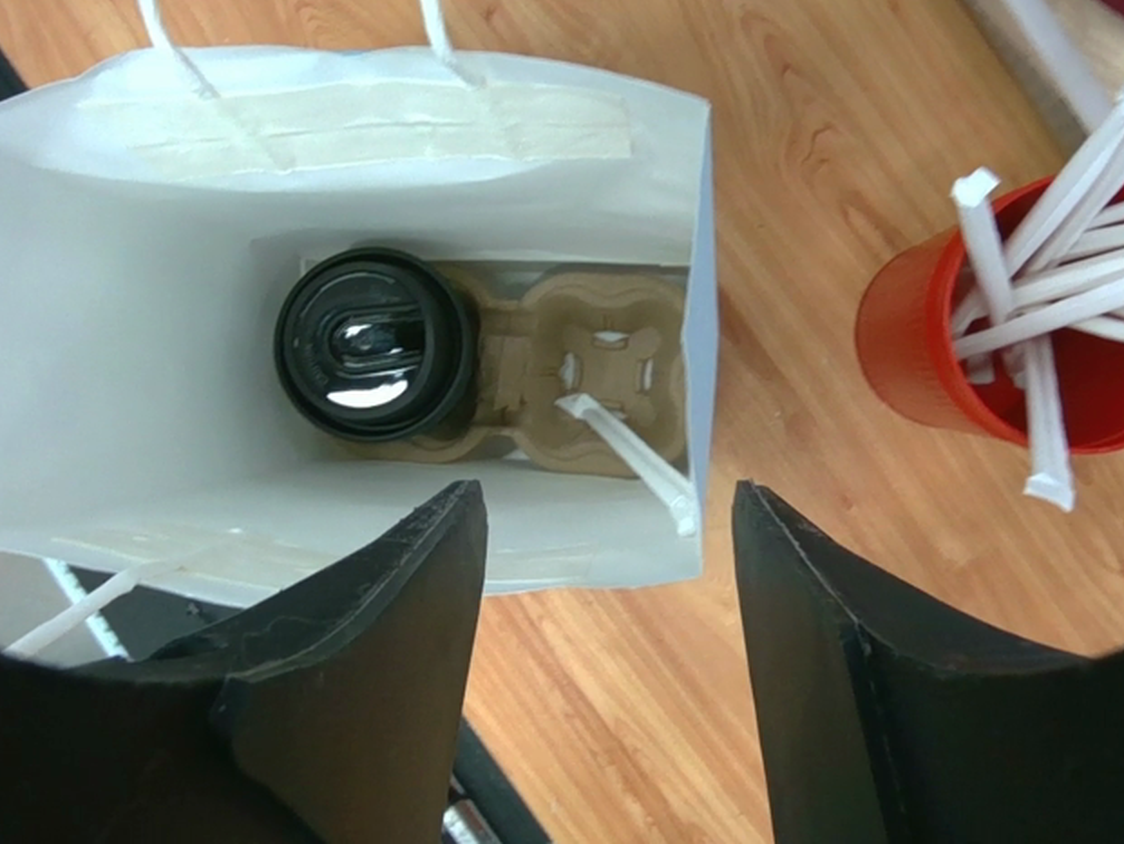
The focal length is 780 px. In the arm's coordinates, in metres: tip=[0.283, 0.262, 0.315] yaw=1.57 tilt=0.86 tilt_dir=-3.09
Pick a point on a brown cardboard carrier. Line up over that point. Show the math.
Brown cardboard carrier: pixel (609, 355)
Spot straight below the gripper: (647, 424)
Error right in the picture ≈ -0.022 m
Error up in the picture ≈ 0.040 m
Picture right, in the arm's axes = (cos(yaw), sin(yaw)) = (cos(1.57), sin(1.57)) = (0.001, 1.000)
Picture up, in the arm's axes = (-sin(yaw), cos(yaw)) = (-1.000, 0.001)
Move = error right × picture right + error up × picture up = -0.022 × (0.001, 1.000) + 0.040 × (-1.000, 0.001) = (-0.040, -0.022) m
New position = tip + move = (0.283, 0.262) + (-0.040, -0.022) = (0.243, 0.240) m
Distance to move = √((-0.040)² + (-0.022)²) = 0.046 m
Lined up before the move (within 0.02 m)? 0.046 ≥ 0.02, so no
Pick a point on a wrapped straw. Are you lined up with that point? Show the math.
Wrapped straw: pixel (641, 459)
Spot straight below the gripper: (647, 424)
Error right in the picture ≈ -0.001 m
Error up in the picture ≈ -0.013 m
Picture right, in the arm's axes = (cos(yaw), sin(yaw)) = (cos(1.57), sin(1.57)) = (0.001, 1.000)
Picture up, in the arm's axes = (-sin(yaw), cos(yaw)) = (-1.000, 0.001)
Move = error right × picture right + error up × picture up = -0.001 × (0.001, 1.000) + (-0.013) × (-1.000, 0.001) = (0.013, -0.001) m
New position = tip + move = (0.283, 0.262) + (0.013, -0.001) = (0.296, 0.261) m
Distance to move = √(0.013² + (-0.001)²) = 0.013 m
Lined up (within 0.02 m)? 0.013 < 0.02, so yes
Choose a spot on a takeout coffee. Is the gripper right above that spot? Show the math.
Takeout coffee: pixel (375, 346)
Spot straight below the gripper: (647, 424)
Error right in the picture ≈ -0.117 m
Error up in the picture ≈ 0.041 m
Picture right, in the arm's axes = (cos(yaw), sin(yaw)) = (cos(1.57), sin(1.57)) = (0.001, 1.000)
Picture up, in the arm's axes = (-sin(yaw), cos(yaw)) = (-1.000, 0.001)
Move = error right × picture right + error up × picture up = -0.117 × (0.001, 1.000) + 0.041 × (-1.000, 0.001) = (-0.041, -0.117) m
New position = tip + move = (0.283, 0.262) + (-0.041, -0.117) = (0.242, 0.145) m
Distance to move = √((-0.041)² + (-0.117)²) = 0.124 m
Lined up (within 0.02 m)? 0.124 ≥ 0.02, so no
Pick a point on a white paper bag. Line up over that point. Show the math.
White paper bag: pixel (84, 319)
Spot straight below the gripper: (647, 424)
Error right in the picture ≈ -0.181 m
Error up in the picture ≈ 0.046 m
Picture right, in the arm's axes = (cos(yaw), sin(yaw)) = (cos(1.57), sin(1.57)) = (0.001, 1.000)
Picture up, in the arm's axes = (-sin(yaw), cos(yaw)) = (-1.000, 0.001)
Move = error right × picture right + error up × picture up = -0.181 × (0.001, 1.000) + 0.046 × (-1.000, 0.001) = (-0.046, -0.181) m
New position = tip + move = (0.283, 0.262) + (-0.046, -0.181) = (0.237, 0.081) m
Distance to move = √((-0.046)² + (-0.181)²) = 0.187 m
Lined up before the move (within 0.02 m)? 0.187 ≥ 0.02, so no
